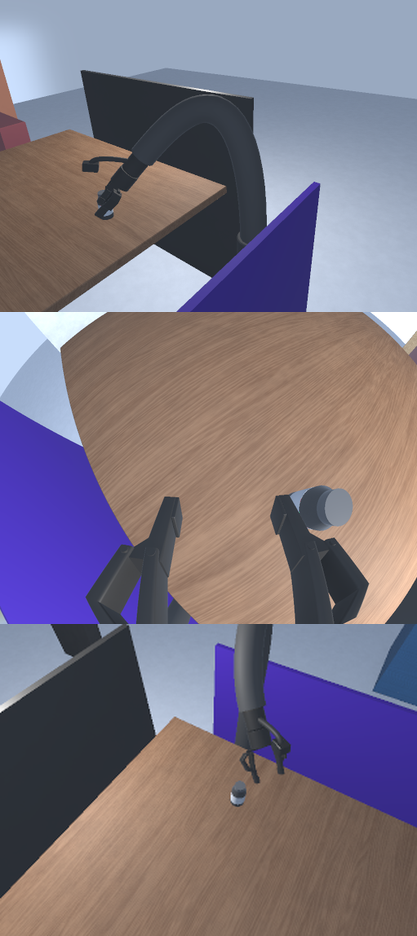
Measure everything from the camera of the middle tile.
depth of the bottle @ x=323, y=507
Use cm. 11.1 cm
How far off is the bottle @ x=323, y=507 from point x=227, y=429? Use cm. 15.1 cm
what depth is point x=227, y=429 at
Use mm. 224 mm
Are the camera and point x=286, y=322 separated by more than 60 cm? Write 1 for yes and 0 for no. 0
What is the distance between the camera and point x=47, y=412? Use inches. 45.9 in
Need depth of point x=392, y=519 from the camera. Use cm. 17.0 cm
